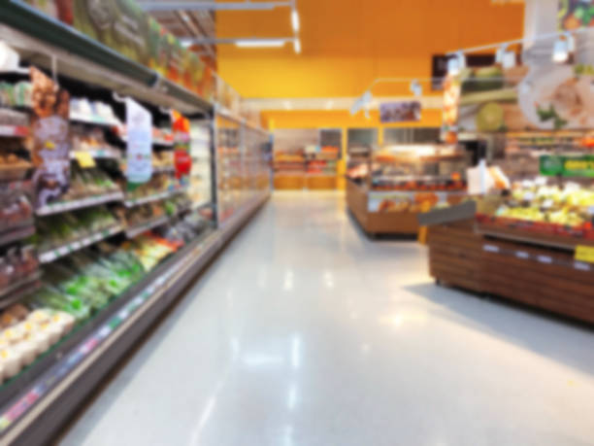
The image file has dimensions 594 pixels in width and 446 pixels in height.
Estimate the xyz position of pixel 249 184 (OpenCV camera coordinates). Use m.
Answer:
(-1.11, -0.92, 10.05)

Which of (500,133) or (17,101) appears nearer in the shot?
(17,101)

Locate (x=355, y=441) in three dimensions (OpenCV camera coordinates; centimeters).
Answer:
(29, 108, 210)

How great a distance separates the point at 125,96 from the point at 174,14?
28.5 feet

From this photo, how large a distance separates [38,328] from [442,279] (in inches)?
149

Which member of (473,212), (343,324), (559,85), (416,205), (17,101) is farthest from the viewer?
(416,205)

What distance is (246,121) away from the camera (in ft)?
29.5

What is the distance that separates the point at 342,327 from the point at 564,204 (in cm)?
234

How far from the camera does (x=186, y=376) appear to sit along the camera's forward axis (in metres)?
2.71

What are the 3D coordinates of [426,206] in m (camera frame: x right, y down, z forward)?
(2.15, -0.27, 7.04)

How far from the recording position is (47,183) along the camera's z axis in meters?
2.22

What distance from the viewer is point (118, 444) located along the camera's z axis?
2061 mm

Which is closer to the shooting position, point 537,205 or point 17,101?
point 17,101

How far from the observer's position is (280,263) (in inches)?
223

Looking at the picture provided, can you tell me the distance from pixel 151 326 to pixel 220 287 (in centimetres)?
122

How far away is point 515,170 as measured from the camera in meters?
6.48

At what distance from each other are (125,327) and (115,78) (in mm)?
1758

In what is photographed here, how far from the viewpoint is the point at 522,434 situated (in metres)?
2.15

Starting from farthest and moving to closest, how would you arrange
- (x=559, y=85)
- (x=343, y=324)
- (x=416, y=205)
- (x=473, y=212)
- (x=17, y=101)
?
(x=416, y=205), (x=559, y=85), (x=473, y=212), (x=343, y=324), (x=17, y=101)

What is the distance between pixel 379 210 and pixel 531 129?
248cm

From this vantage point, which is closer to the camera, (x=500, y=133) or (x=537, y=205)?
(x=537, y=205)

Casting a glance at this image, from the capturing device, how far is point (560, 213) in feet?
12.4

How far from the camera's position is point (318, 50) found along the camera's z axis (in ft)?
39.0
